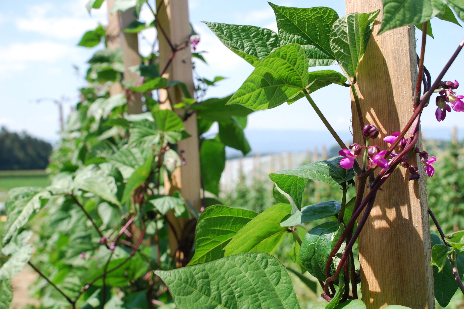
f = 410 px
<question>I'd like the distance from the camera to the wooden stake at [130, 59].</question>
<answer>About 1.036m.</answer>
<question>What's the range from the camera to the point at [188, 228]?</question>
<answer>About 0.724m.</answer>
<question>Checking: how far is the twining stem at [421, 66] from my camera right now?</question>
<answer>About 0.299m.</answer>
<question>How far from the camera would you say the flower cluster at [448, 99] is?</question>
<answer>About 0.312m.</answer>
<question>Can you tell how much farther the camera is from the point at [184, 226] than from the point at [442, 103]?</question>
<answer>About 0.414m.</answer>
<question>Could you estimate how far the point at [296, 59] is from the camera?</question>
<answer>About 0.308m.</answer>
